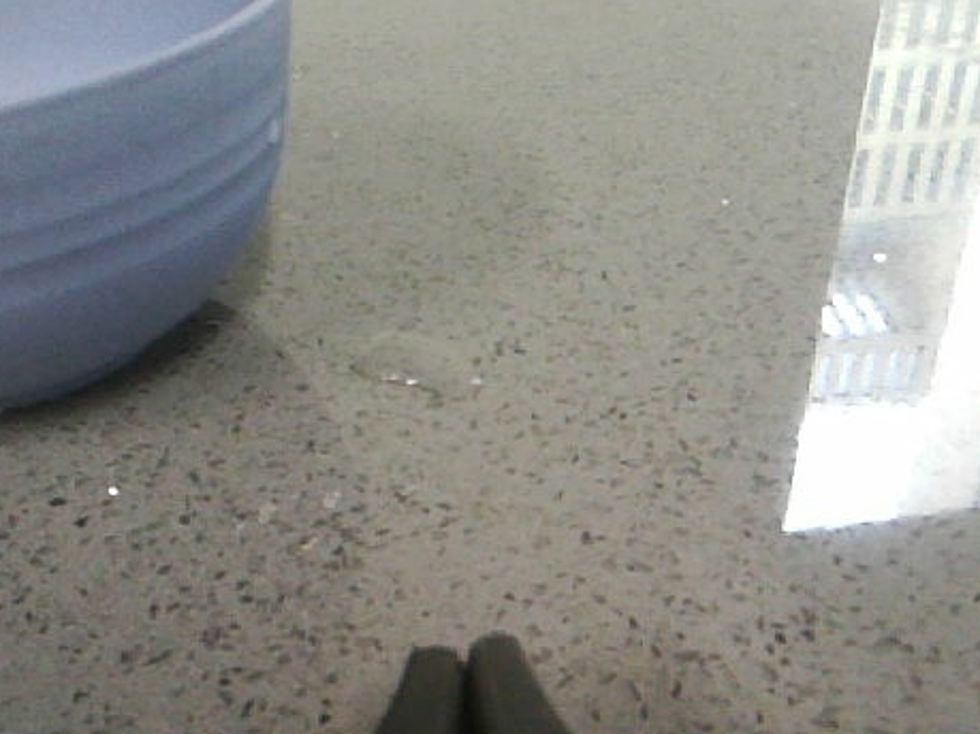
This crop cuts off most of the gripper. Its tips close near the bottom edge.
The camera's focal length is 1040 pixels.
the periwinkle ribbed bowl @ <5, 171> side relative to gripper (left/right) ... Left
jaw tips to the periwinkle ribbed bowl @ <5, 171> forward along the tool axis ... 7 centimeters
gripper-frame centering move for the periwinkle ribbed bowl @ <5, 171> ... Left: 7 centimeters, up: 5 centimeters
